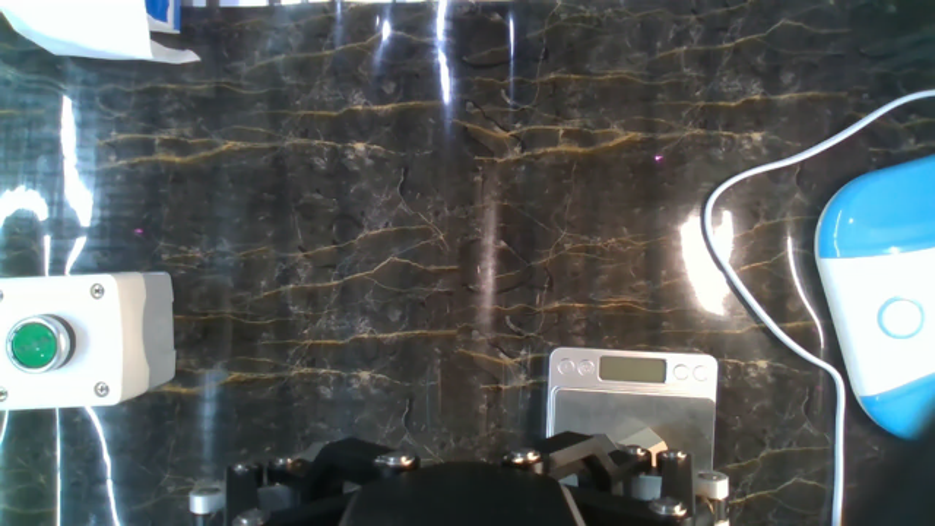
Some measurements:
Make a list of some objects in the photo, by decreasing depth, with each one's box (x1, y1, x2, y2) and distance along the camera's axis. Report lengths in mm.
1. silver digital scale: [546, 348, 717, 470], 412 mm
2. blue white device: [815, 156, 935, 438], 402 mm

